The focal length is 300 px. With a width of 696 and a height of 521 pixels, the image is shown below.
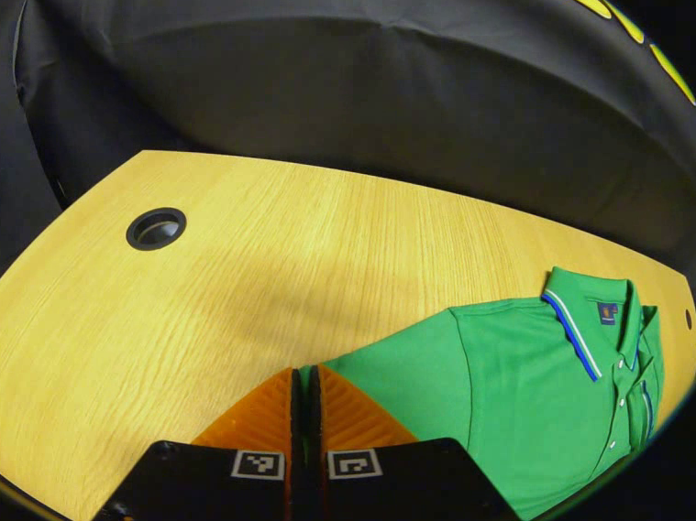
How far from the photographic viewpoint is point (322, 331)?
0.16 m

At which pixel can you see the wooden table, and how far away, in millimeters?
(161, 331), 139 millimeters

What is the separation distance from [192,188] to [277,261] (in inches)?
5.34

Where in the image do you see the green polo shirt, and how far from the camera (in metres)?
(529, 394), 0.140 metres

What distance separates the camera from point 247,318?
15.7 centimetres

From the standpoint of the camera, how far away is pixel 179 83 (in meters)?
0.22

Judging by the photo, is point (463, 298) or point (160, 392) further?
point (463, 298)

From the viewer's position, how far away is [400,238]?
8.83 inches

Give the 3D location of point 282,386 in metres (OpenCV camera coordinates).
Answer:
(-0.027, 0.065, 0.118)

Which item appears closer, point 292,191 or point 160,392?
point 160,392

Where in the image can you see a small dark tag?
[607, 312]

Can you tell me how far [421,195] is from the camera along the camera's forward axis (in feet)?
0.90

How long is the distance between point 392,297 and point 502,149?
20.2cm

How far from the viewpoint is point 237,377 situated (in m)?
0.13

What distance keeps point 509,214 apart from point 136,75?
1.495 ft

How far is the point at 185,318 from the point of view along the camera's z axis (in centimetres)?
14.9

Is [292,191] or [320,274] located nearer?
[320,274]

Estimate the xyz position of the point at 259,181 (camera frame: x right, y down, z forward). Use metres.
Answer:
(-0.083, -0.085, 0.258)

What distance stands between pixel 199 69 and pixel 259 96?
0.08 m

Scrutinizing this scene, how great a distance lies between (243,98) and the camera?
0.24 metres

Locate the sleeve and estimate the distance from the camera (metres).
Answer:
[382, 367], 0.149 metres
